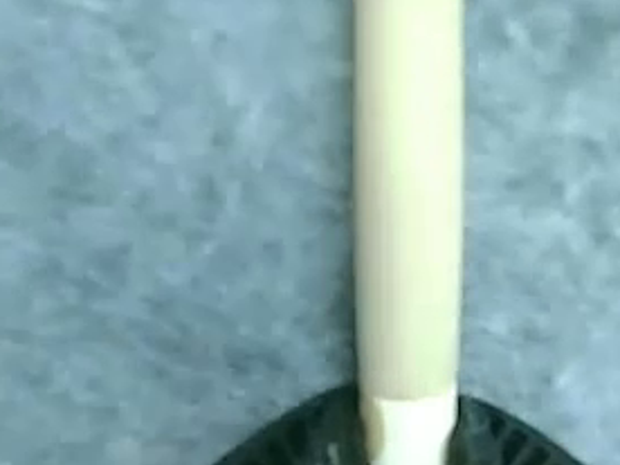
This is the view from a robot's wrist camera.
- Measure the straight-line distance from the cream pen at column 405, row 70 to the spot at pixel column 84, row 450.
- 2.6 inches
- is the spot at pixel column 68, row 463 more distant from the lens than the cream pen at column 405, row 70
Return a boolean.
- true
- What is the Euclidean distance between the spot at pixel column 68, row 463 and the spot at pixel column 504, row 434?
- 2.1 inches
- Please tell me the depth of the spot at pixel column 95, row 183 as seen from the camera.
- 4.5 inches
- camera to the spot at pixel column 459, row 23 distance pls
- 3.8 inches
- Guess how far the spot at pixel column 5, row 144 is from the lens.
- 4.5 inches
